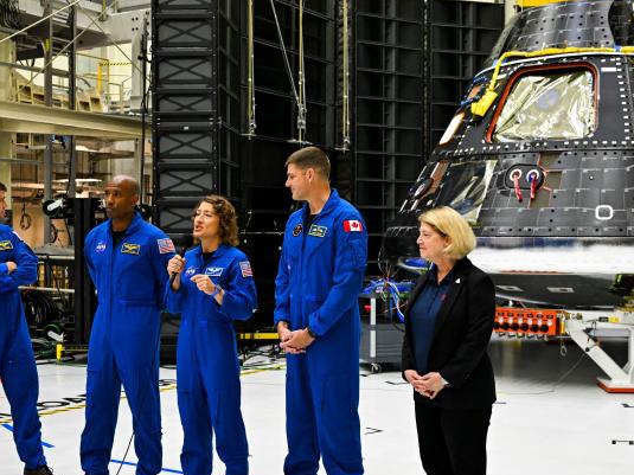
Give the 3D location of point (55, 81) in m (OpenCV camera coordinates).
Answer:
(-6.94, -4.16, 23.72)

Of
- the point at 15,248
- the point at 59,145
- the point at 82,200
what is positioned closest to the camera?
the point at 15,248

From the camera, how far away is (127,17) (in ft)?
52.7

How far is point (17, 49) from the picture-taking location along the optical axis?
1620cm

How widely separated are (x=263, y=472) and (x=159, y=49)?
6.24m

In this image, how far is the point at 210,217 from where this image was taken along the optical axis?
4656mm

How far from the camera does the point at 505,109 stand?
8.96 m

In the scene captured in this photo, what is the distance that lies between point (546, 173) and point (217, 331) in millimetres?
4801

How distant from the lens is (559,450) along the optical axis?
6106mm

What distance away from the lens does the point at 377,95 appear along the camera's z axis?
47.0 ft

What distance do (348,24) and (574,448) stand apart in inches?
368

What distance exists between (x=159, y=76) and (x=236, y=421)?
21.8ft

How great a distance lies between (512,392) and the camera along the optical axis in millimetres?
8516

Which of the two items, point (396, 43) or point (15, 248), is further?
point (396, 43)

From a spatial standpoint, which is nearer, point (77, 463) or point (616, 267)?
point (77, 463)

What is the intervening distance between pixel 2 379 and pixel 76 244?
19.5 ft

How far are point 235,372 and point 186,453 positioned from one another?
0.54 metres

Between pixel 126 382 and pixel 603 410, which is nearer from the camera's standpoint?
pixel 126 382

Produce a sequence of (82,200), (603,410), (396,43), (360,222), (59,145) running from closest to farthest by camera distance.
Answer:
(360,222) < (603,410) < (82,200) < (396,43) < (59,145)

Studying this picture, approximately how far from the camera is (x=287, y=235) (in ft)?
14.9

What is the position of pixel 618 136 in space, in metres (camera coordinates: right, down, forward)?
(2.90, -0.97, 8.18)

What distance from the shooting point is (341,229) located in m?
4.30

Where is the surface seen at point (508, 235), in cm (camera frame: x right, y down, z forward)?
(183, -2, 817)
